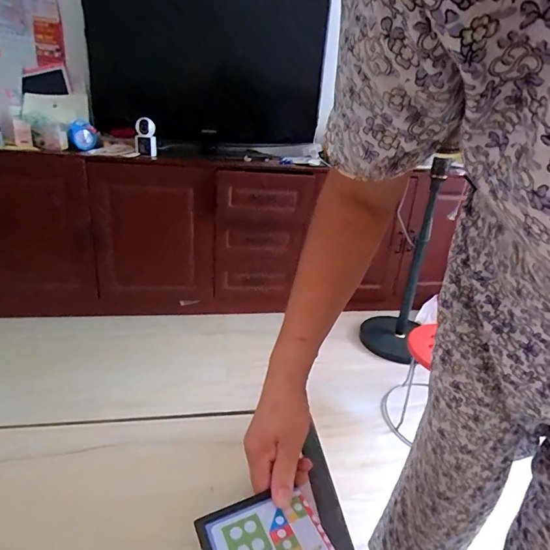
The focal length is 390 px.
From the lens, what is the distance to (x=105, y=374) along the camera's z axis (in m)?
1.583

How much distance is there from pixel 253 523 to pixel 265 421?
8.4 centimetres

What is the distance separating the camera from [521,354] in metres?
0.398

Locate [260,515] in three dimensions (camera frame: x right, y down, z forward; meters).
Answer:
(-0.013, 0.213, 0.342)

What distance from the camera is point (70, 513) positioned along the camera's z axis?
1.211 feet

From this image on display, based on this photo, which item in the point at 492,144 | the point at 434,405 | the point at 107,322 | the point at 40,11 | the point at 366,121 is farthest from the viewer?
the point at 107,322

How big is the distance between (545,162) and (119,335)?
5.793ft

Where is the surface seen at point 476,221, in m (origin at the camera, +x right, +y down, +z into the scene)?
(0.224, -0.059, 0.429)

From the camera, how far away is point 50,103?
5.261 ft

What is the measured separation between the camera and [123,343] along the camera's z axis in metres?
1.686

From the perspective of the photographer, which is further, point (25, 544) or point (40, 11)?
point (40, 11)

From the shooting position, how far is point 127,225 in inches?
67.51

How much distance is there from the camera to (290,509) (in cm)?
34.7

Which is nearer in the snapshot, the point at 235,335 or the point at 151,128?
the point at 151,128

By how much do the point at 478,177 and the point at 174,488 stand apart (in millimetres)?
400

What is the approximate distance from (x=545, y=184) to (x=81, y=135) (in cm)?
174.7

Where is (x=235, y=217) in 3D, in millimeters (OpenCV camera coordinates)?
(-163, -236, 1598)

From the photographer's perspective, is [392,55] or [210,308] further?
[210,308]

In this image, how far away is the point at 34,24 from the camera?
1511 mm

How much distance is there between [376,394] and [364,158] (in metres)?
1.320

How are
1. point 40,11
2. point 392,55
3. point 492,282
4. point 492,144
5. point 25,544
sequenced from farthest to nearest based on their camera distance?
1. point 40,11
2. point 492,282
3. point 25,544
4. point 492,144
5. point 392,55

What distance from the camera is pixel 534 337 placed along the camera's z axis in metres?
0.380

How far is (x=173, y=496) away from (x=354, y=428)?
3.447 ft
